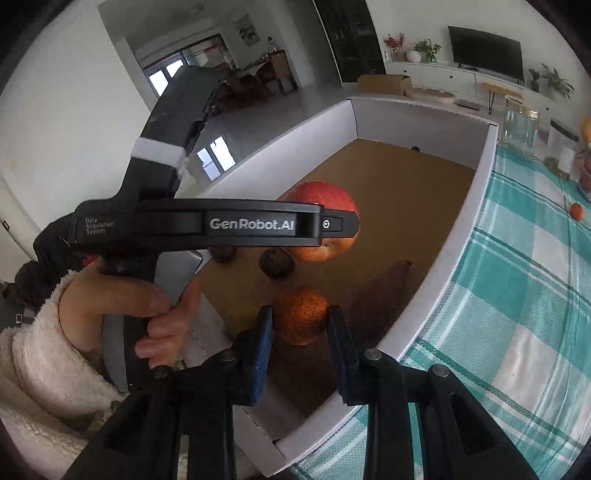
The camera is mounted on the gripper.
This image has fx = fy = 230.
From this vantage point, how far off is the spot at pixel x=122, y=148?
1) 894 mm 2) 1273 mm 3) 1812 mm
2) 1273 mm
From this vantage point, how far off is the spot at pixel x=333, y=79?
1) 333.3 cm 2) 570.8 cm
1) 333.3 cm
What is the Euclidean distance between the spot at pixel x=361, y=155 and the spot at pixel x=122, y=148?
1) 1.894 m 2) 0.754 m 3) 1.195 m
1) 1.894 m
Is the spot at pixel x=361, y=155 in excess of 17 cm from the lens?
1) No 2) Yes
2) Yes
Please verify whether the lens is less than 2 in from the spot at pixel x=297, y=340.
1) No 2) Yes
1) No
